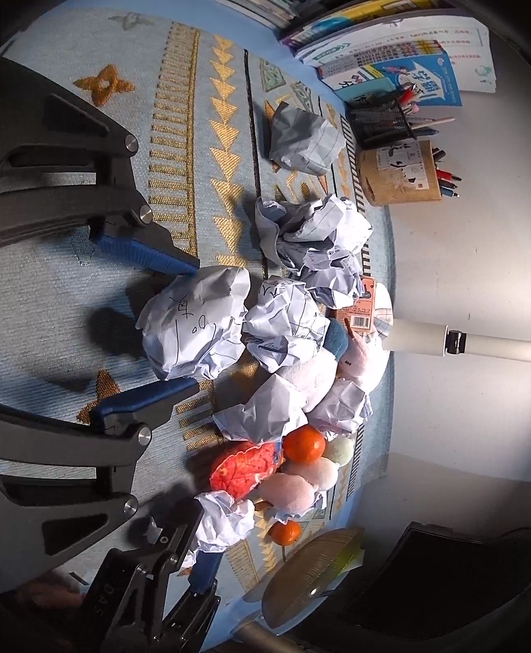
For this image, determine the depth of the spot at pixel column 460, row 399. 31.9 cm
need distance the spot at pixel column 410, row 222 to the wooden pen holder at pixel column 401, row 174 10.9 cm
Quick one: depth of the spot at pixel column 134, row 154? 6.6 cm
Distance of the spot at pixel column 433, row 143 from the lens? 26.0 cm
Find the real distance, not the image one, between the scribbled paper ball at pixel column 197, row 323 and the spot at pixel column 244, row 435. 8.7 cm
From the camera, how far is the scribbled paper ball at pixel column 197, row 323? 10.2 cm
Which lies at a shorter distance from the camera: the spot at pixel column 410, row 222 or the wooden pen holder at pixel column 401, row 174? the wooden pen holder at pixel column 401, row 174
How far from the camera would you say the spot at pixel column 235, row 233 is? 16.6 cm
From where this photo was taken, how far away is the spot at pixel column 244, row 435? 14.9 cm
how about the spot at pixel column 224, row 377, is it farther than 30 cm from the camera no
